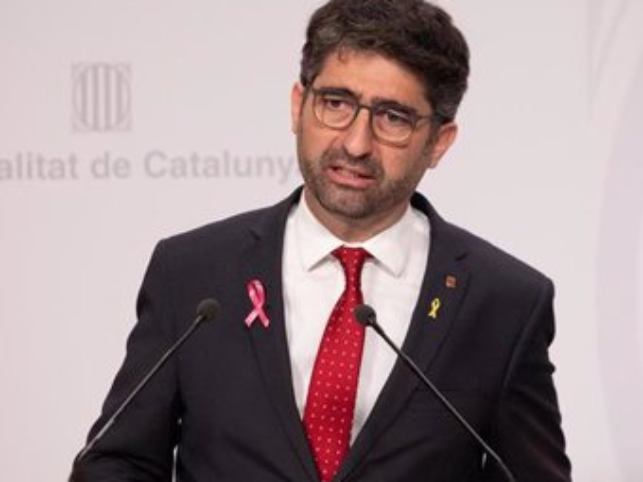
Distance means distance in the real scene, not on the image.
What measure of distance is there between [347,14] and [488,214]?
2532 mm

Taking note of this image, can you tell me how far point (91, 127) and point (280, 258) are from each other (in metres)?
2.56

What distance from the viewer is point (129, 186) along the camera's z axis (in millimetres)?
8117

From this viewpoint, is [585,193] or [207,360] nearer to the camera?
[207,360]

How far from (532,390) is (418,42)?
27.1 inches

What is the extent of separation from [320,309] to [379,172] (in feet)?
0.93

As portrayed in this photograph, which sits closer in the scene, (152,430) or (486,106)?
(152,430)

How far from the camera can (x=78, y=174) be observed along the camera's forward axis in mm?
8119

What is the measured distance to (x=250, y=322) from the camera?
547cm

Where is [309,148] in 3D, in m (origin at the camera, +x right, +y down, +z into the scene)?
(-0.02, -0.16, 5.54)

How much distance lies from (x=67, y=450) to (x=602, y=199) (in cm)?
153

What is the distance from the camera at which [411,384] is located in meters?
5.40

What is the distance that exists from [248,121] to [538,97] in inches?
29.6

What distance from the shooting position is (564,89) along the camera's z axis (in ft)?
26.6

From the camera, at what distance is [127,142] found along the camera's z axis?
320 inches

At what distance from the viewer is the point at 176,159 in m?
8.11

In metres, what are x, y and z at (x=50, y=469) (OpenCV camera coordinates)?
(-0.70, 0.59, 8.09)

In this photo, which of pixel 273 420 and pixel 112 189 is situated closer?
pixel 273 420

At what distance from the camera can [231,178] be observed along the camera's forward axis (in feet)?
26.5

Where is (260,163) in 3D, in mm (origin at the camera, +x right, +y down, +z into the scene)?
(-159, -200, 8089)

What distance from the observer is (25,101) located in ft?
26.6
